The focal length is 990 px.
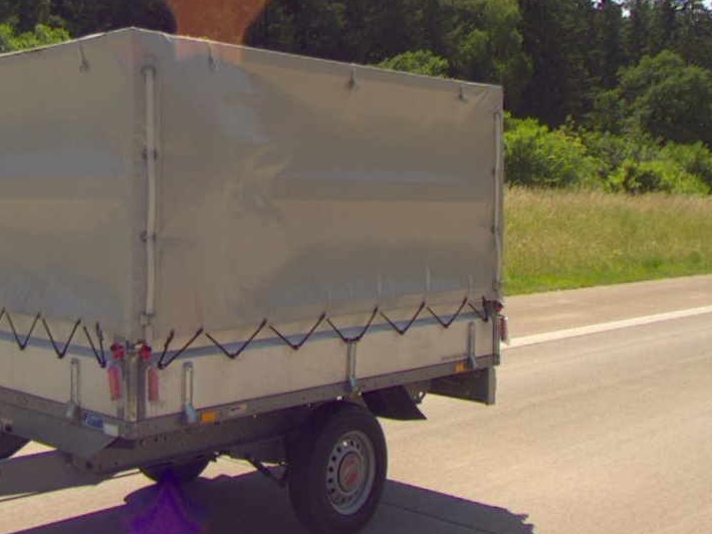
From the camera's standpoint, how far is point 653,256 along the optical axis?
2601cm

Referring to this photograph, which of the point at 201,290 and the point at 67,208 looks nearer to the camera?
the point at 201,290

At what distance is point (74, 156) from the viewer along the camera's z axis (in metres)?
4.51

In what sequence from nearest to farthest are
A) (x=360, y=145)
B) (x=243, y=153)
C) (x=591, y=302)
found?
(x=243, y=153)
(x=360, y=145)
(x=591, y=302)

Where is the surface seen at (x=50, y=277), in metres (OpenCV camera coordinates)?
(-1.46, 0.06, 4.61)

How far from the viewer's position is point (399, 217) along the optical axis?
478 centimetres

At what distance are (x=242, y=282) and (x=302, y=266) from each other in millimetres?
345

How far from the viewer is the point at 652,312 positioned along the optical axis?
14703 millimetres

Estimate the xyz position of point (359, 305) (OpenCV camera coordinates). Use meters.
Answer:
(0.00, 0.16, 4.49)

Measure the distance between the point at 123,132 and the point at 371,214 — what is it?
3.83 feet

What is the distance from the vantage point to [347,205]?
4.44 metres

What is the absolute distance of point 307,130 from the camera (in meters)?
4.15

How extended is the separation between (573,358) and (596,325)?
2862 mm

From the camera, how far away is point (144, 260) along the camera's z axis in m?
4.26

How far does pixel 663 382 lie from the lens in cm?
915

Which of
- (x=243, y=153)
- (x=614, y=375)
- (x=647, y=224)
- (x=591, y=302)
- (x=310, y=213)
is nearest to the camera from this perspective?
(x=243, y=153)

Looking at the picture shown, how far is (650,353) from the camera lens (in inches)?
421

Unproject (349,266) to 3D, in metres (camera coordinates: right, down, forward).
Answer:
(-0.04, 0.00, 4.48)

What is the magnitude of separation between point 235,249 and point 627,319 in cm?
1068

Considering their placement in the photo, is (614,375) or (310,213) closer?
(310,213)

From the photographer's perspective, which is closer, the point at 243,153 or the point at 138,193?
the point at 243,153

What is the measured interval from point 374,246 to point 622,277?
17194 mm

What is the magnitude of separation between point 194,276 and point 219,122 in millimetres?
612
